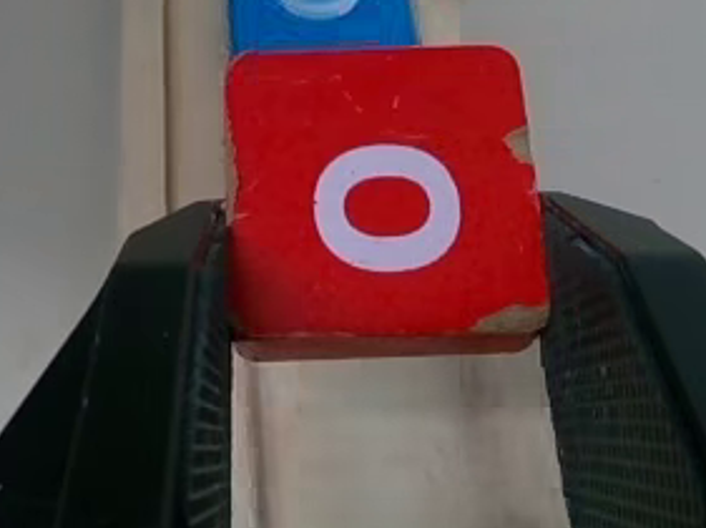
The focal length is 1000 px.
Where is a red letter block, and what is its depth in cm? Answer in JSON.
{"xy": [385, 202], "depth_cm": 9.4}
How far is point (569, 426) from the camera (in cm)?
8.8
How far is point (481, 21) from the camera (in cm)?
18.4
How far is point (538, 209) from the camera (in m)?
0.094
